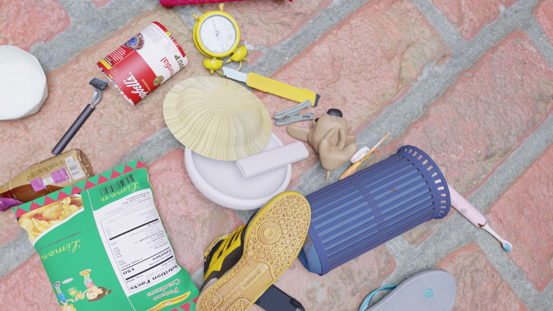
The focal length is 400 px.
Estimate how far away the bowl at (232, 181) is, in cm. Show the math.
Opposite edges: (186, 170), (291, 170)
Physical span parallel to the image plane ≈ 17.4 cm
Apparent span = 291 - 186 = 105 px
Depth = focal length * physical span / apparent span = 400 * 17.4 / 105 = 66.3 cm
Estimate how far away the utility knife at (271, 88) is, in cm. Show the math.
Opposite edges: (223, 71), (318, 100)
Physical span parallel to the image plane ≈ 18.0 cm
Apparent span = sqrt((318 - 223)^2 + (100 - 71)^2) = 99 px
Depth = focal length * physical span / apparent span = 400 * 18.0 / 99 = 72.7 cm
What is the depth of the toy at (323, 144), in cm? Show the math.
Opposite edges: (286, 126), (327, 180)
Physical span parallel to the image plane ≈ 11.6 cm
Apparent span = sqrt((327 - 286)^2 + (180 - 126)^2) = 68 px
Depth = focal length * physical span / apparent span = 400 * 11.6 / 68 = 68.2 cm
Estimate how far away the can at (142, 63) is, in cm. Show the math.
Opposite edges: (113, 85), (175, 39)
Physical span parallel to the image plane ≈ 12.8 cm
Apparent span = sqrt((175 - 113)^2 + (85 - 39)^2) = 77 px
Depth = focal length * physical span / apparent span = 400 * 12.8 / 77 = 66.5 cm
